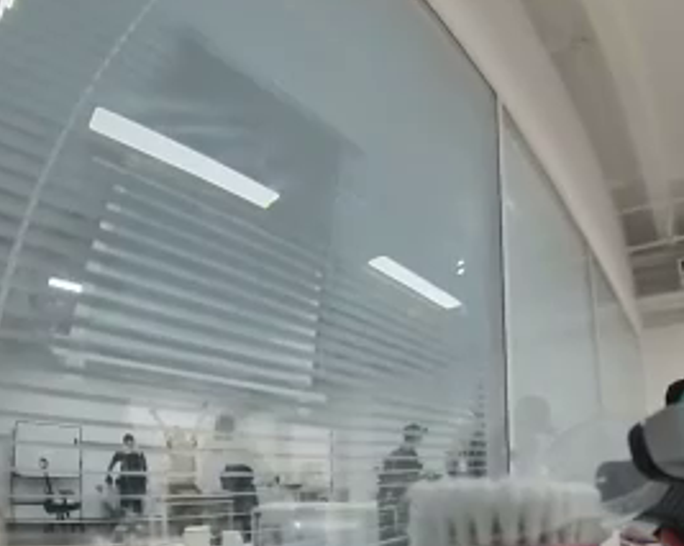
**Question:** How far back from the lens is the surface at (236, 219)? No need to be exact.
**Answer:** 51 cm

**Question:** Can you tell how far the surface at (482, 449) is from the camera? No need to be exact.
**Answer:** 70 cm

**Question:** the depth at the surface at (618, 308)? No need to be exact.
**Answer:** 220 cm

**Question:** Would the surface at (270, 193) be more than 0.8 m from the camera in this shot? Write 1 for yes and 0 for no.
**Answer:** 0

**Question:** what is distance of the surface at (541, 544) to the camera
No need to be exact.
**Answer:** 6 cm

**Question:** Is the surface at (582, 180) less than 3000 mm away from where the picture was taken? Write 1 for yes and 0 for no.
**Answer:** 1

